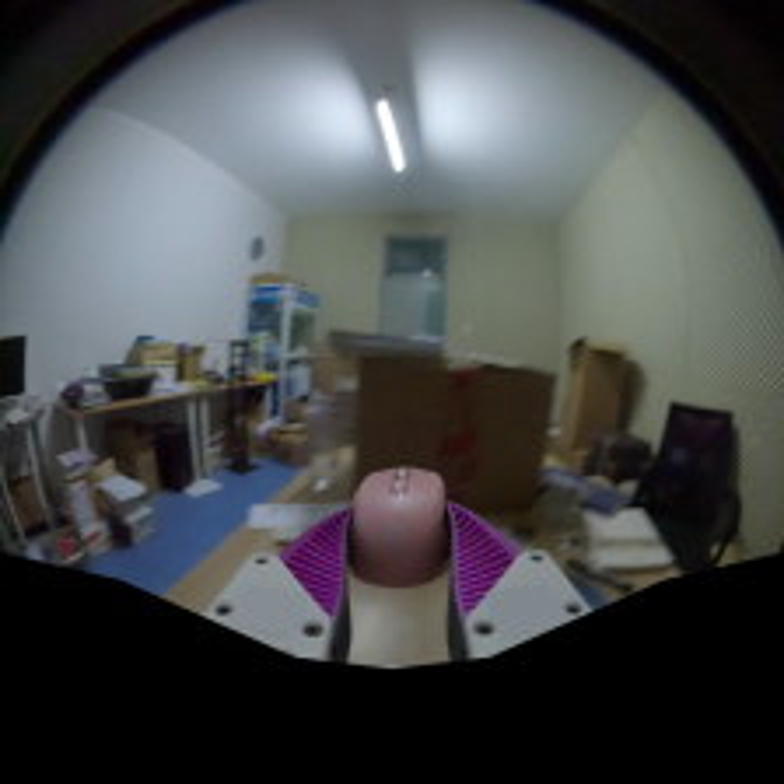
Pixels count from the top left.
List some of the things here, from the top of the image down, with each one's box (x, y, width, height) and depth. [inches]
1. white shelving unit: [248, 284, 70, 132], 128.7 in
2. large brown cardboard box: [560, 340, 66, 112], 73.3 in
3. large brown cardboard box: [126, 343, 52, 25], 66.2 in
4. large brown cardboard box: [178, 346, 25, 36], 85.3 in
5. large brown cardboard box: [354, 357, 202, 154], 23.0 in
6. wooden desk: [56, 382, 214, 98], 85.6 in
7. black computer tower: [154, 424, 42, 70], 68.8 in
8. large brown cardboard box: [266, 427, 42, 39], 100.3 in
9. wooden desk: [164, 448, 515, 164], 10.7 in

